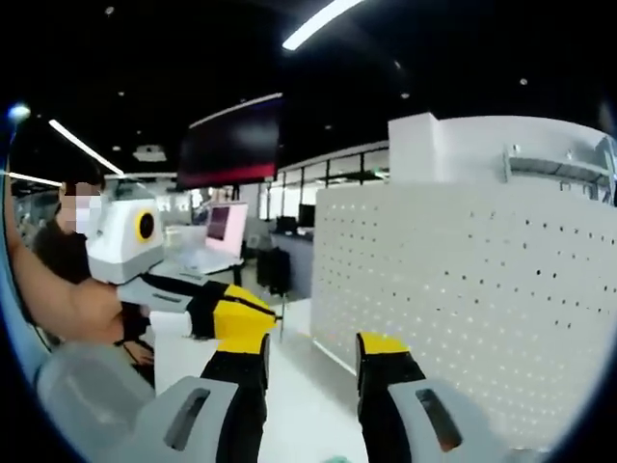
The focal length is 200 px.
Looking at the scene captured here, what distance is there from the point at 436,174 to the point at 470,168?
0.516 metres

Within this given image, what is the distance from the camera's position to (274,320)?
0.151 m

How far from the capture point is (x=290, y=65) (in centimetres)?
172.6

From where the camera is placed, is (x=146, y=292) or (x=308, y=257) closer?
(x=146, y=292)

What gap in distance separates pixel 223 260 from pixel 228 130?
0.521 meters

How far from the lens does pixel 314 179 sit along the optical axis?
496.2cm

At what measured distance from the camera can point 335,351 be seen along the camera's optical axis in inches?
15.95

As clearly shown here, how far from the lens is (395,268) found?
0.288 metres

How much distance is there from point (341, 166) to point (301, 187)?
3.945 feet

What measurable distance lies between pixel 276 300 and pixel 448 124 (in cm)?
335.3

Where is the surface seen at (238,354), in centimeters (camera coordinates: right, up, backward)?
(-3.4, -5.4, -7.9)

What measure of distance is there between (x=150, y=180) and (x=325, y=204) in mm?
5975

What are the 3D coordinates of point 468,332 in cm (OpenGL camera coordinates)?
(20.1, -12.1, -18.6)

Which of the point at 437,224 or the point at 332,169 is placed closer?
the point at 437,224

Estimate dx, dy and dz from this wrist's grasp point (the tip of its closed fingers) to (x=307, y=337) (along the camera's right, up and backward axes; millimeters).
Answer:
(-25, -202, -363)

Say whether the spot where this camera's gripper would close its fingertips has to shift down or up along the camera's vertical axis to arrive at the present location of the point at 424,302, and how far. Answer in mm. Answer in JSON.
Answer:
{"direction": "down", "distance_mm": 34}

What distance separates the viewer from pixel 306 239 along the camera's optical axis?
2474mm

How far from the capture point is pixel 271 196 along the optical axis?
5.519m

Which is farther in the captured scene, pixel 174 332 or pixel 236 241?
pixel 236 241

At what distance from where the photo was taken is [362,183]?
4021 millimetres

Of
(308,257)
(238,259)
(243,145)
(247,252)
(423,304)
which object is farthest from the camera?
(247,252)

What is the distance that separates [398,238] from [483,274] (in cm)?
13.7

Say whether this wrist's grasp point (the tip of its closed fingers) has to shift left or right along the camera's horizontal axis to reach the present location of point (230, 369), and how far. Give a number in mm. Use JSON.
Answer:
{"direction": "left", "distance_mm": 45}

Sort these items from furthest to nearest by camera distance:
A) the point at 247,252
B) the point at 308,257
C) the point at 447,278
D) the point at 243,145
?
1. the point at 247,252
2. the point at 308,257
3. the point at 243,145
4. the point at 447,278

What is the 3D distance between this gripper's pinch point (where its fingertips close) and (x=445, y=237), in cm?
19.3

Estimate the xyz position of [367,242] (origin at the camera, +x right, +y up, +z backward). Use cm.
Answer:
(9.3, -0.6, -33.2)

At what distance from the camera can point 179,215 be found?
4460 mm
